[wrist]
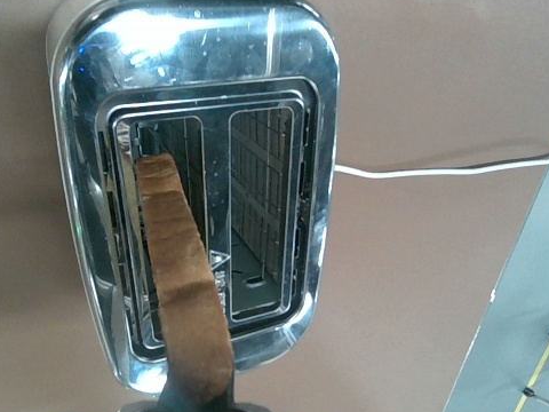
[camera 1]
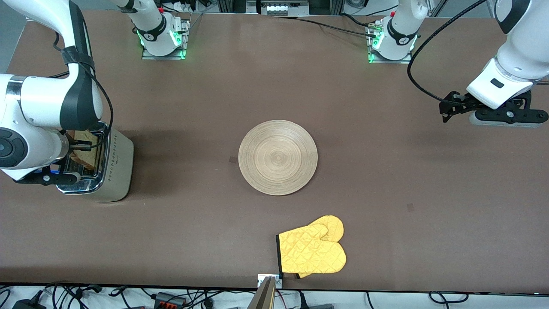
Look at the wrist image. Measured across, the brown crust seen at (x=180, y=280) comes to 2cm.
